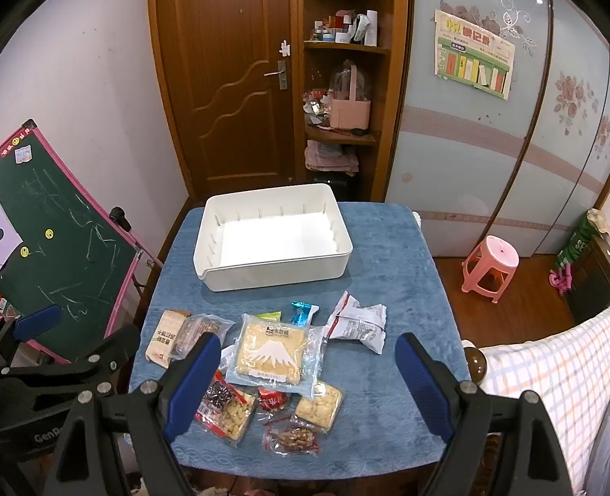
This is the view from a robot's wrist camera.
The range from the camera to the mixed-nut pack at pixel 225,410 is 12.7 inches.
The image puts the blue-covered table at pixel 393,271 at a depth of 21.4 inches.
Relative to the white pouch at pixel 360,322, the empty white bin at pixel 274,238 is further back by 8.1 inches.
The z-distance from the camera to the surface at 340,131 is 41.7 inches.
